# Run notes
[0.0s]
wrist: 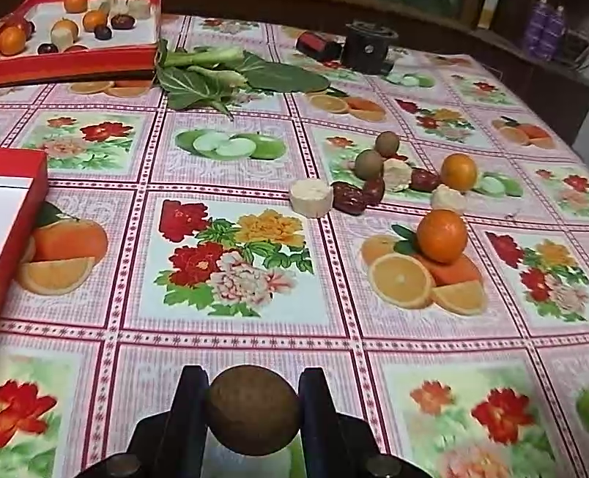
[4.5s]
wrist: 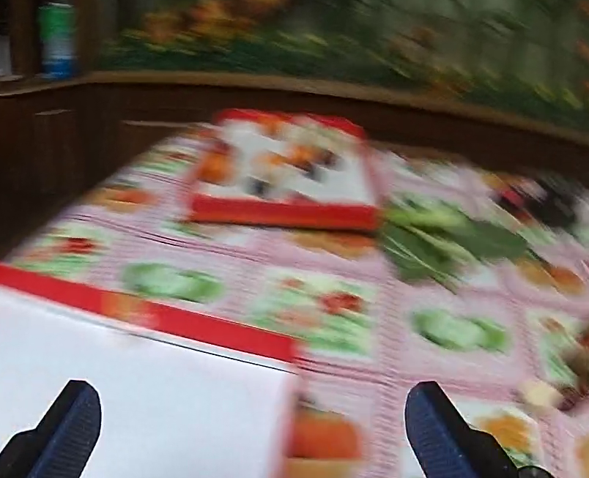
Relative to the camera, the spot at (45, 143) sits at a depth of 1292 mm.
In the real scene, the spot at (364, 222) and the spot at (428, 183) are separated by 209 mm, point to point.
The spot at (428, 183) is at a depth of 604 mm.
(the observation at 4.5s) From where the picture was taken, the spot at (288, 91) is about 1244 mm away.
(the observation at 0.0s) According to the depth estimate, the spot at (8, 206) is 243 mm from the camera.
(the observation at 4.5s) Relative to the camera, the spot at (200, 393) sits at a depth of 263 mm.
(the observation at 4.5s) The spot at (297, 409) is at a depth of 267 mm.
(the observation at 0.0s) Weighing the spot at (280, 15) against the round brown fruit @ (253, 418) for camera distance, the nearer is the round brown fruit @ (253, 418).
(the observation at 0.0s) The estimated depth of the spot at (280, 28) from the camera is 638 mm.
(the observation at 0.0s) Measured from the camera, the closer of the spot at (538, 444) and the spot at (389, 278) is the spot at (538, 444).
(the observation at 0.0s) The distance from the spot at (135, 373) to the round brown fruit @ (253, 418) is 107 mm.
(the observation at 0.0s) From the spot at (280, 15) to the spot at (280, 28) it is 660 mm.
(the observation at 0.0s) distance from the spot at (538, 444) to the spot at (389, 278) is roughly 133 mm
